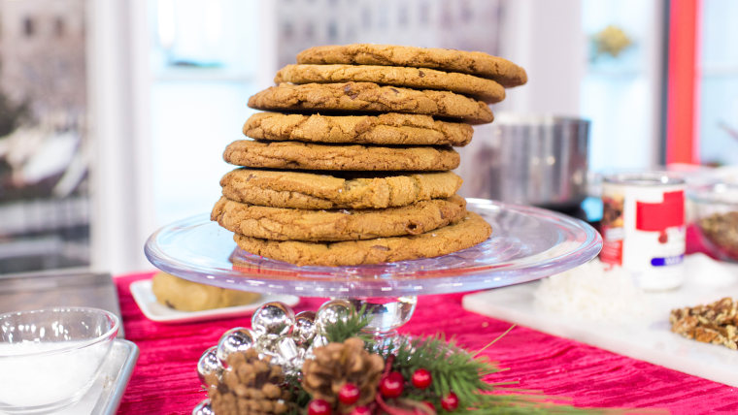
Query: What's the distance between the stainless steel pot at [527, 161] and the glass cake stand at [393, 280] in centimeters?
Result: 53.9 cm
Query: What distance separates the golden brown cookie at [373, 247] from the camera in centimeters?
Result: 67.3 cm
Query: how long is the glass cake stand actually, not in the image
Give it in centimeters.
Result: 30.1 cm
